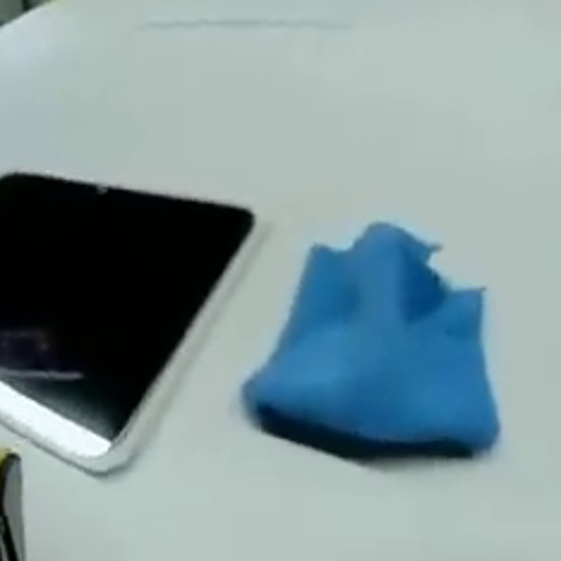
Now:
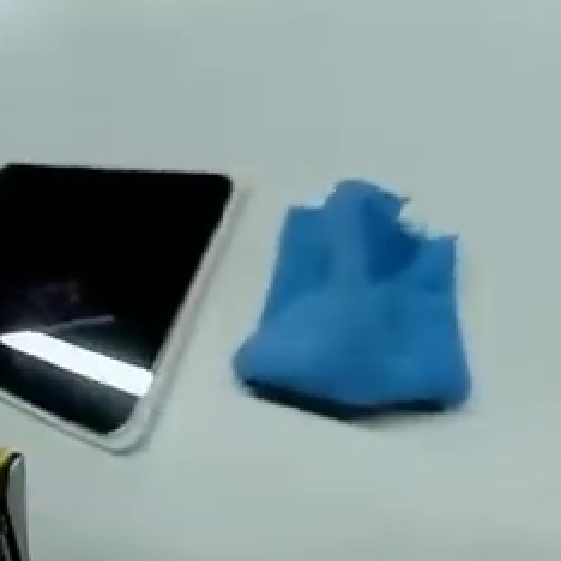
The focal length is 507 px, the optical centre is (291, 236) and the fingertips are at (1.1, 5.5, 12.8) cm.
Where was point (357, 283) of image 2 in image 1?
[384, 320]
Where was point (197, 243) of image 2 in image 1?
[211, 271]
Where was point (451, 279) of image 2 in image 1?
[479, 327]
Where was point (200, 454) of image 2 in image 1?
[195, 485]
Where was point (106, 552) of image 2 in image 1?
out of view
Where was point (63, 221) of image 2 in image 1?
[67, 235]
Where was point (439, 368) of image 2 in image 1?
[467, 408]
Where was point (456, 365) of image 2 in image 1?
[485, 407]
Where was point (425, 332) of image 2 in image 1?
[451, 373]
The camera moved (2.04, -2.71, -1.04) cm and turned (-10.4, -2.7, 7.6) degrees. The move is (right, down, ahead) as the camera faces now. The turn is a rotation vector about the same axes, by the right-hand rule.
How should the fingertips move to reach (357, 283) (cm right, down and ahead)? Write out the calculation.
In image 1: (384, 320)
Lens distortion: small
With the camera's turn undone = (384, 320) rotated by (10.4, 2.7, -7.6) degrees = (412, 213)
Parallax in y = 213 − 283 = -70 px
Pixels from centre = 213 − 236 = -23 px
Depth = (focal length × move down − pixels from centre × move ahead) / parallax = (507 × (-2.71) − (-23) × (-1.04)) / (-70) = (-1373.97 − 23.92) / (-70) = -1397.89 / (-70) = 20.0 cm
Right of the camera = (x − centre x) × depth / focal length = (357 − 291) × 20.0 / 507 = 2.6 cm
Down from the camera = (y − centre y) × depth / focal length = (283 − 236) × 20.0 / 507 = 1.9 cm
From the fingertips = (right, down, depth) − fingertips = (2.6, 1.9, 20.0) − (1.1, 5.5, 12.8) = (1.5, -3.6, 7.2) cm
Would the fingertips close on that exact spot? no
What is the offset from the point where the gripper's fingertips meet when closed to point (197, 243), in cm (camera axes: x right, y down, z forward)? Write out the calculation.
In image 1: (211, 271)
Lens distortion: small
With the camera's turn undone = (211, 271) rotated by (10.4, 2.7, -7.6) degrees = (234, 188)
Parallax in y = 188 − 243 = -55 px
Pixels from centre = 188 − 236 = -48 px
Depth = (focal length × move down − pixels from centre × move ahead) / parallax = (507 × (-2.71) − (-48) × (-1.04)) / (-55) = (-1373.97 − 49.92) / (-55) = -1423.89 / (-55) = 25.9 cm
Right of the camera = (x − centre x) × depth / focal length = (197 − 291) × 25.9 / 507 = -4.8 cm
Down from the camera = (y − centre y) × depth / focal length = (243 − 236) × 25.9 / 507 = 0.4 cm
From the fingertips = (right, down, depth) − fingertips = (-4.8, 0.4, 25.9) − (1.1, 5.5, 12.8) = (-5.9, -5.1, 13.1) cm
Would the fingertips close on that exact spot? no
